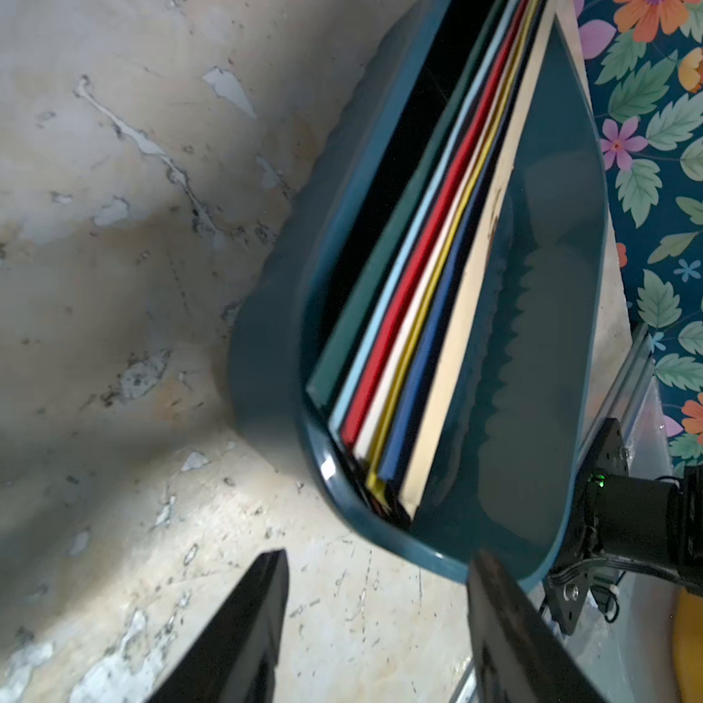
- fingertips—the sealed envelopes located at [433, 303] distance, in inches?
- About 2.5 inches straight-line.
